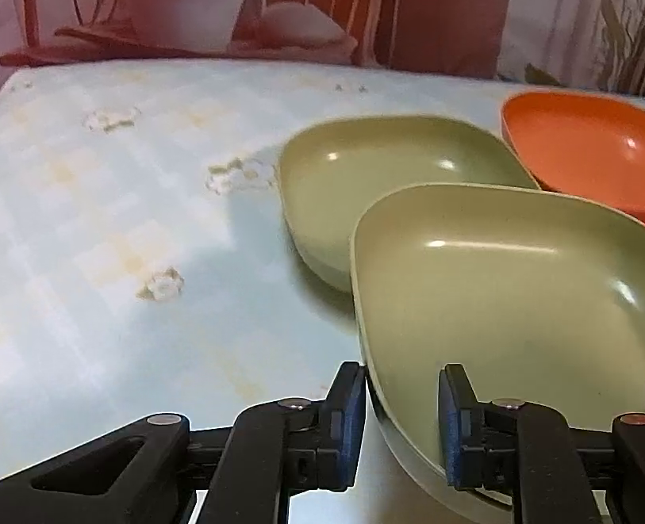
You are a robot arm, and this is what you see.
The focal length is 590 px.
Work out whether the spot at (582, 260) or the spot at (155, 376) is the more distant one. Answer in a sentence.
In terms of distance to the camera, between the spot at (582, 260) and the spot at (155, 376) the larger belongs to the spot at (155, 376).
Work out how much farther the spot at (394, 91) lies from the camera than the spot at (369, 247) does. Answer in a sentence.
The depth gap between the spot at (369, 247) and the farther spot at (394, 91) is 26.9 cm.
is the spot at (107, 2) closer than 30 cm to the camera
True or false?
False.
Any idea how far the spot at (469, 279) is from the spot at (394, 91)? Answer in a sentence.
In the real scene, the spot at (469, 279) and the spot at (394, 91) are separated by 30.2 cm, point to point.
